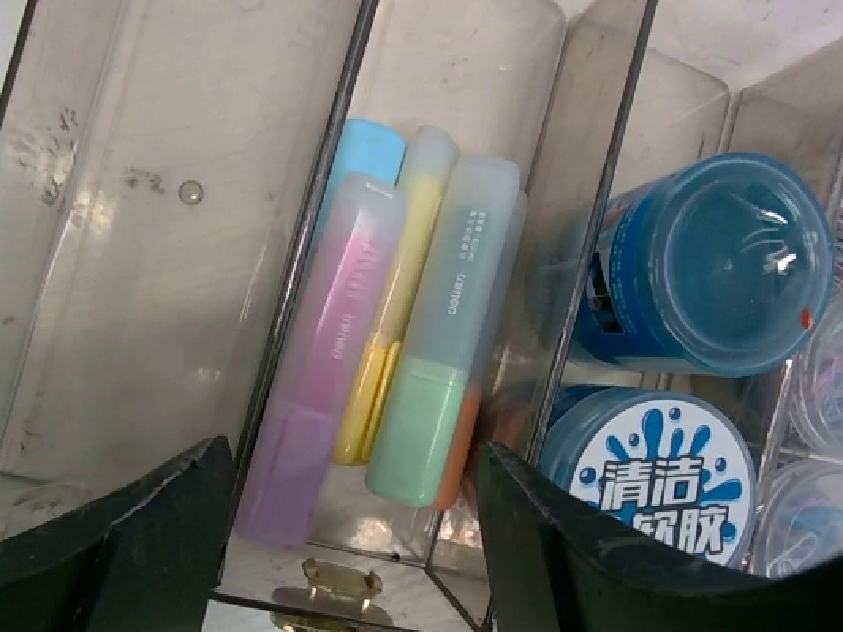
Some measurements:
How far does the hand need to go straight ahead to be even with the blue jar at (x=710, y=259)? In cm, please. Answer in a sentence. The fingertips would draw even with the blue jar at (x=710, y=259) after a forward move of 6 cm.
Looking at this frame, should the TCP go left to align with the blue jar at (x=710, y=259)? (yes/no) no
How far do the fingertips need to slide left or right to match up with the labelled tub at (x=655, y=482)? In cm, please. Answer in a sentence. Lining my fingers up with the labelled tub at (x=655, y=482) takes a sideways move of 8 cm to the right.
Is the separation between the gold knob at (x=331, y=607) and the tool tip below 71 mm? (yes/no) yes
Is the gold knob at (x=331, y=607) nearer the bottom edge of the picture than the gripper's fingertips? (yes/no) Yes.
